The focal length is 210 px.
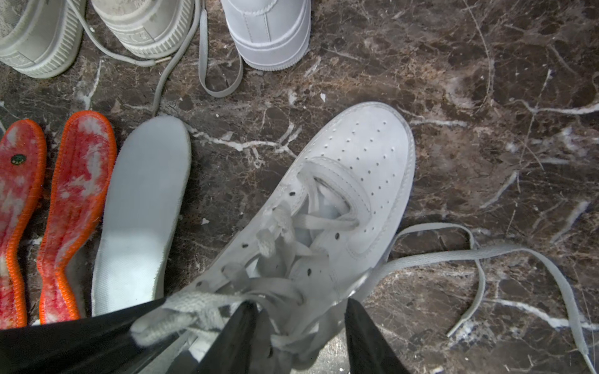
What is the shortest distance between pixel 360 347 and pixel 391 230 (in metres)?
0.095

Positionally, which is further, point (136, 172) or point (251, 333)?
point (136, 172)

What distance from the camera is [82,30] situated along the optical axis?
24.8 centimetres

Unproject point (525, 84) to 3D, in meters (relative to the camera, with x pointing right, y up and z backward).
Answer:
(0.201, 0.088, -0.183)

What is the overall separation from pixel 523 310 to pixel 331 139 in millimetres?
202

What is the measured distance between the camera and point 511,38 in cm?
18.8

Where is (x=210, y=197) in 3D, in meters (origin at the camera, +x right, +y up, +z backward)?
(-0.087, -0.005, -0.212)

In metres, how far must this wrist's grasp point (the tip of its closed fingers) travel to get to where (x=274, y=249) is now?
0.029

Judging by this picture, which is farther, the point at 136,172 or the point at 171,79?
the point at 171,79

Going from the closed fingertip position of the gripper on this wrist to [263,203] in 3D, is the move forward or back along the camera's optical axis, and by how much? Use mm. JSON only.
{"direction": "forward", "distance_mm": 108}

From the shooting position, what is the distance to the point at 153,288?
0.185m

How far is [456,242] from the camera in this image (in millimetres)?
179

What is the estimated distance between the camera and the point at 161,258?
188mm

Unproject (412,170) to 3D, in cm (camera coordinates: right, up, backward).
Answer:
(8.6, 1.5, -15.5)

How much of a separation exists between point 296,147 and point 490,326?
21.5 cm

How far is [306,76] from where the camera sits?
0.210m

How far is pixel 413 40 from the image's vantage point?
0.200m

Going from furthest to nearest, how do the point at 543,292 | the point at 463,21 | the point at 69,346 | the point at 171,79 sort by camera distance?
the point at 171,79
the point at 463,21
the point at 543,292
the point at 69,346

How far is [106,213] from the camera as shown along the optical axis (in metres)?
0.206

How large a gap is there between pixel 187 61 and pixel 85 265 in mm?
229

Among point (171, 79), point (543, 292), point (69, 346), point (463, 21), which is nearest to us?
point (69, 346)

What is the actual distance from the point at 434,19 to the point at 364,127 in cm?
14.7

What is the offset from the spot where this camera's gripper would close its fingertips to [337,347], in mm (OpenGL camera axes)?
(35, -77, -89)

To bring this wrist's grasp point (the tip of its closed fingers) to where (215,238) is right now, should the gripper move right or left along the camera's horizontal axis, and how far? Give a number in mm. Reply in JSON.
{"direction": "left", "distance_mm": 80}

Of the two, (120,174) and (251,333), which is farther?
(120,174)

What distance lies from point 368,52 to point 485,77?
0.346 feet

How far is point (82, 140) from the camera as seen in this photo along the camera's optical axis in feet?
0.746
